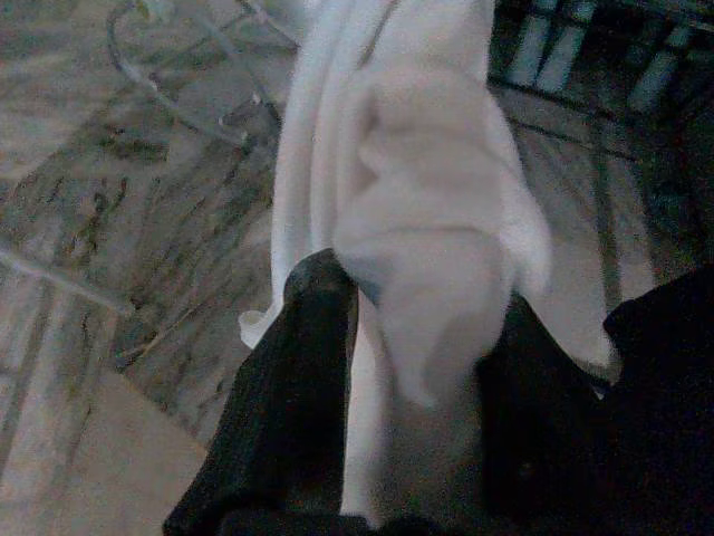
Let me know the depth of pixel 192,160.
A) 62.3 centimeters
B) 25.4 centimeters
C) 39.8 centimeters
D) 97.5 centimeters
D
Let me know the depth of pixel 263,348.
A) 1.6 centimeters
B) 13.5 centimeters
C) 6.6 centimeters
D) 3.3 centimeters
C
Let me know the depth of pixel 77,281.
A) 213.4 centimeters
B) 64.3 centimeters
C) 117.1 centimeters
B
Let me know the depth of pixel 659,68.
A) 102.6 centimeters
B) 152.6 centimeters
A
Let me know the depth of pixel 605,160.
A) 64.0 centimeters
B) 102.7 centimeters
B
Let me know the depth of pixel 319,257.
A) 30.4 centimeters
B) 15.9 centimeters
C) 4.4 centimeters
D) 8.3 centimeters
D
Checking: how far is pixel 639,202 from pixel 263,348?
A) 110.4 centimeters
B) 75.9 centimeters
A
